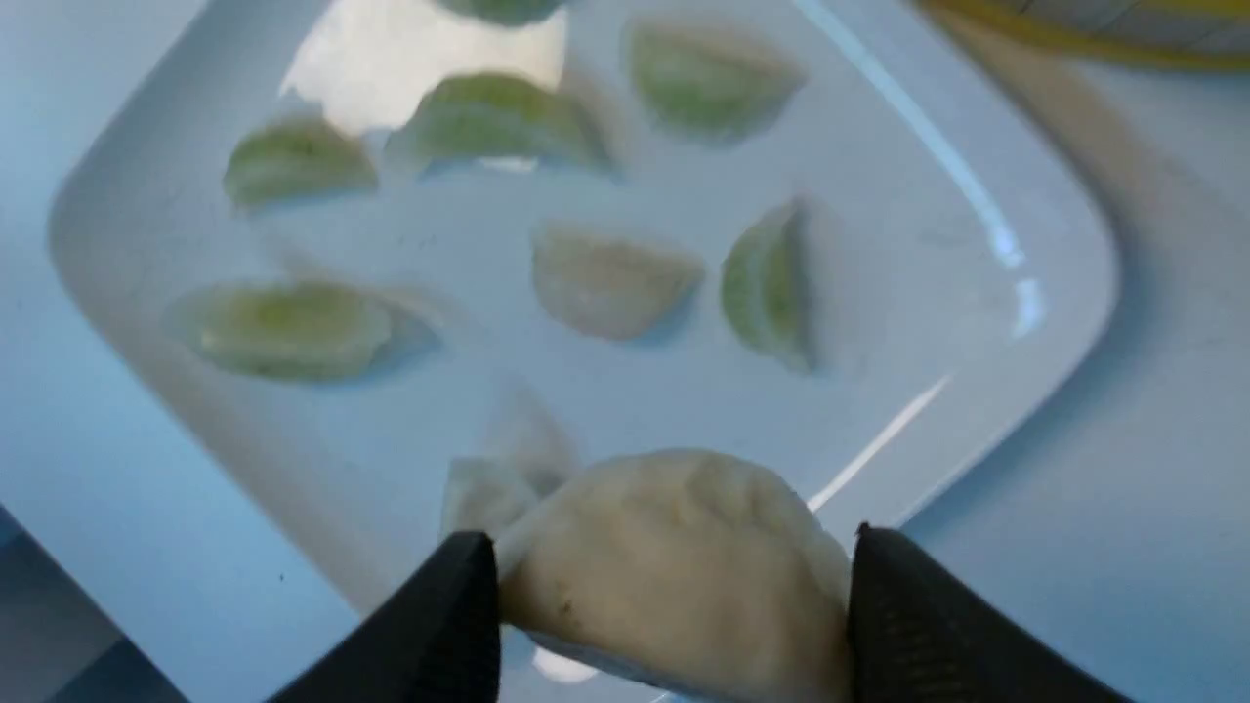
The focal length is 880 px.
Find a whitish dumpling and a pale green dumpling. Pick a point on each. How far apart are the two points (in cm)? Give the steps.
Whitish dumpling: at (675, 574), depth: about 10.3 cm
Pale green dumpling: at (297, 159), depth: about 26.1 cm
Offset across the image: about 13.5 cm
Depth offset = 26.1 - 10.3 = 15.8 cm
Straight-line distance = sqrt(offset across the image^2 + depth offset^2) = sqrt(13.5^2 + 15.8^2) = 20.8 cm
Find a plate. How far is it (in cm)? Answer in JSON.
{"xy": [961, 257], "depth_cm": 22.6}
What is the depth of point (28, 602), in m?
0.309
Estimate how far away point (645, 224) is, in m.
0.242
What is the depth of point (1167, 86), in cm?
22.0
